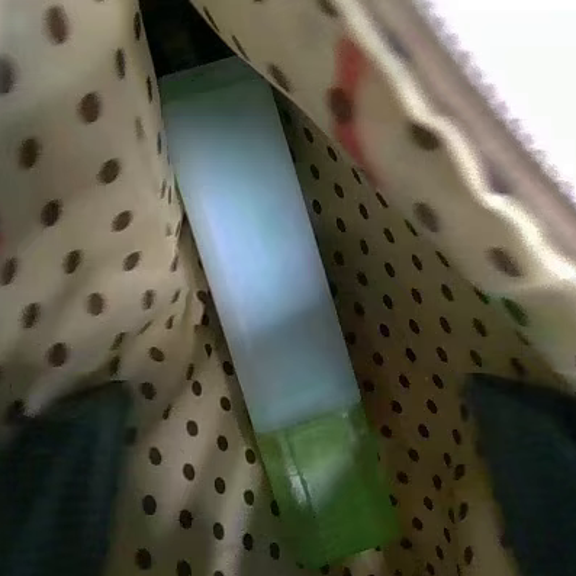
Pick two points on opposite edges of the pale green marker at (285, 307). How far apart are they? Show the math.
Actual span ~ 2.6 cm
Endpoints: (222, 327), (331, 294)
Span in the image = sqrt((331 - 222)**2 + (327 - 294)**2) = 114 px
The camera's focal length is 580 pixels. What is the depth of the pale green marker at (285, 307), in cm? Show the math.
Distance from the camera = focal length * actual span / span in the image = 580 * 2.6 / 114 = 13.2 cm
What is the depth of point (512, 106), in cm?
5.5
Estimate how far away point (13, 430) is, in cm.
7.7
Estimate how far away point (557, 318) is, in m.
0.062
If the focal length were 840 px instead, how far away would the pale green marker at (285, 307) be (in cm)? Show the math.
Distance from the camera = focal length * actual span / span in the image = 840 * 2.6 / 114 = 19.2 cm
